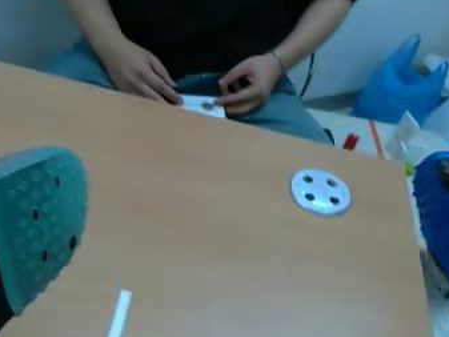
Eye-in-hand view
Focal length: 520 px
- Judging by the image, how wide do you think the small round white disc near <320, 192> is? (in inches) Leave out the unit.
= 2.9
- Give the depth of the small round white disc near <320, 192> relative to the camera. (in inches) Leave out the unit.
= 23.9
